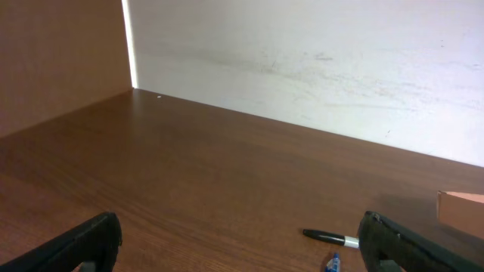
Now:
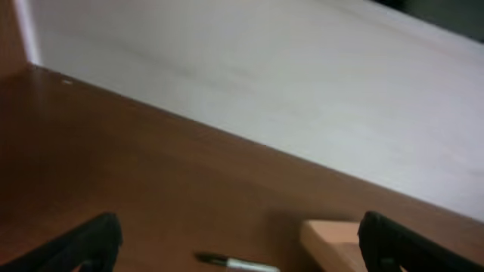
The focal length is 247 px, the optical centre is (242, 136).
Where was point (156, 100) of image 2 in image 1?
[235, 104]
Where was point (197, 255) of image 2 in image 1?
[304, 232]
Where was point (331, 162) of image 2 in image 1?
[443, 148]
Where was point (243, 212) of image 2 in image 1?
[346, 195]
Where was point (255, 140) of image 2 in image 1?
[341, 133]
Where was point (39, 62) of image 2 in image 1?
[137, 85]
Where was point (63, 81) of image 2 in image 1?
[155, 96]
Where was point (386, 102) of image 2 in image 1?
out of view
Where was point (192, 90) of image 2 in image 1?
[270, 86]
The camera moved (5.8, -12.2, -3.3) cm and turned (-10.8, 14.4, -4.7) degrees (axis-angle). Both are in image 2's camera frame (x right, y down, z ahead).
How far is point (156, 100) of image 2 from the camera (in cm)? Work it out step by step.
Same point in image 1: (235, 104)
Lens distortion: small
With the camera's turn undone = (235, 104) rotated by (10.8, -14.4, 4.7) degrees = (174, 49)
Parallax in y = 49 - 100 = -51 px
Pixels from centre = 49 - 136 = -87 px
Depth = (focal length × move down - pixels from centre × move ahead) / parallax = (247 × (-12.2) - (-87) × (-3.3)) / (-51) = (-3013.4 - 287.1) / (-51) = -3300.5 / (-51) = 64.7 cm
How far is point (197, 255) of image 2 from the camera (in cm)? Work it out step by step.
Same point in image 1: (304, 232)
Lens distortion: small
With the camera's turn undone = (304, 232) rotated by (10.8, -14.4, 4.7) degrees = (233, 181)
Parallax in y = 181 - 255 = -74 px
Pixels from centre = 181 - 136 = 45 px
Depth = (focal length × move down - pixels from centre × move ahead) / parallax = (247 × (-12.2) - 45 × (-3.3)) / (-74) = (-3013.4 - (-148.5)) / (-74) = -2864.9 / (-74) = 38.7 cm
